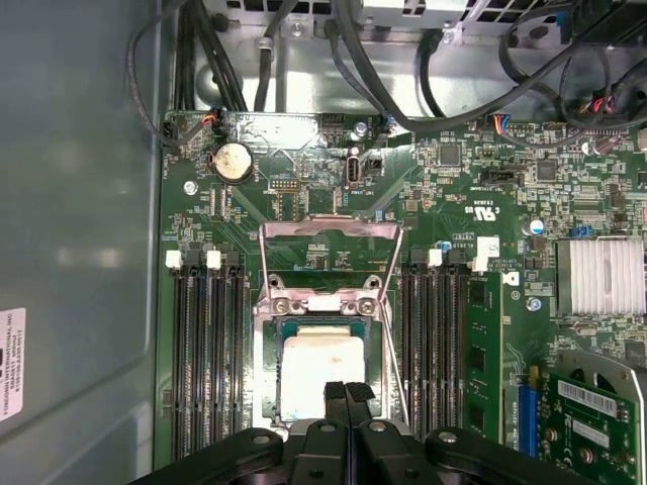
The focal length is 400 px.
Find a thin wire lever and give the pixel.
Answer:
(265, 293)

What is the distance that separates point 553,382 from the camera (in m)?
0.202

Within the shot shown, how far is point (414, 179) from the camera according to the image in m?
0.229

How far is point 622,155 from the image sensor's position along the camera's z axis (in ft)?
0.776

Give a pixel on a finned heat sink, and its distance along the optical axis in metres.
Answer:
[598, 276], 0.220 metres

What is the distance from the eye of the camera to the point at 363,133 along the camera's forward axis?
8.99 inches

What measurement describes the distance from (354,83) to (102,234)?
0.127 m

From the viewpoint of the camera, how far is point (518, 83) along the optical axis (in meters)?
0.226

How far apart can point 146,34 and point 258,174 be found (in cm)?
8.8

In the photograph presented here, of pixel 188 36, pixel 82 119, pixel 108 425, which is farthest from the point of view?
pixel 188 36

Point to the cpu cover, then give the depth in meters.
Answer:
[331, 228], 0.224 meters

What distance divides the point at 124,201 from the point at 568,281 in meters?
0.234

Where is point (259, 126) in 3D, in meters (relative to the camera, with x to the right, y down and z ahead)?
(-0.035, -0.068, 0.226)

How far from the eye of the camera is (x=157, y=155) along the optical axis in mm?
217

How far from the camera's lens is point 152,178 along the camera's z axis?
214 millimetres

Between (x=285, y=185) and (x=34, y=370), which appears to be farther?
(x=285, y=185)

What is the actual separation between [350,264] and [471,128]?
4.19 inches

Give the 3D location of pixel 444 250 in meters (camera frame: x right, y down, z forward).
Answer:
(0.068, 0.002, 0.220)

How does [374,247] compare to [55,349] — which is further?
[374,247]

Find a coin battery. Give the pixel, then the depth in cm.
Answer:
(234,161), 21.8 cm

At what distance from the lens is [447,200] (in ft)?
0.753
